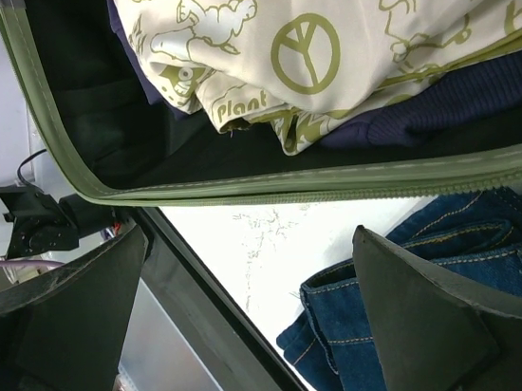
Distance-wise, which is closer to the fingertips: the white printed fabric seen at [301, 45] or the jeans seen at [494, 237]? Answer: white printed fabric
